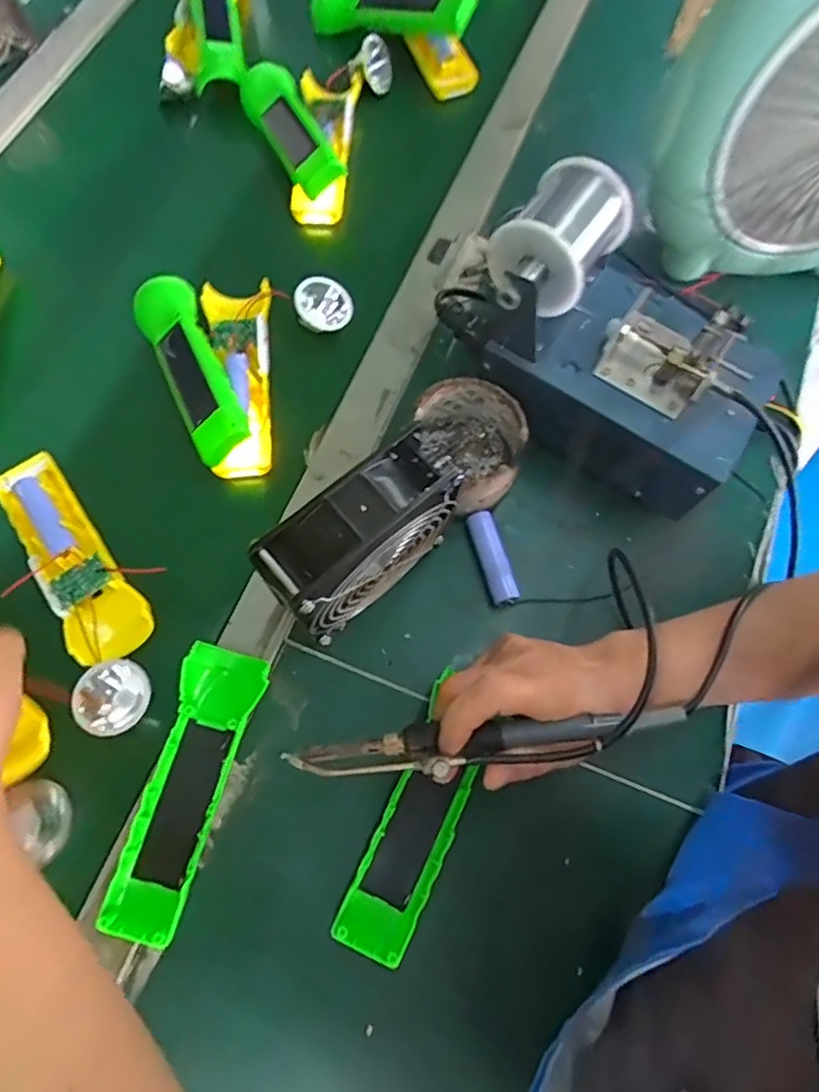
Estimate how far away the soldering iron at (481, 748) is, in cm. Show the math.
Edge pixels: (285, 753), (633, 733)
Real span parallel to the image plane ≈ 18.2 cm
Span in pixels = √((633 - 285)² + (753 - 733)²) = 349 px
Focal length ≈ 590 px
Distance from the camera = focal length × real span / span in pixels = 590 × 18.2 / 349 = 30.8 cm
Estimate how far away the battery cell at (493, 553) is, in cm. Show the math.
Edge pixels: (476, 512), (507, 605)
Real span parallel to the image plane ≈ 6.9 cm
Span in pixels = √((507 - 476)² + (605 - 512)²) = 98 px
Distance from the camera = focal length × real span / span in pixels = 590 × 6.9 / 98 = 41.5 cm
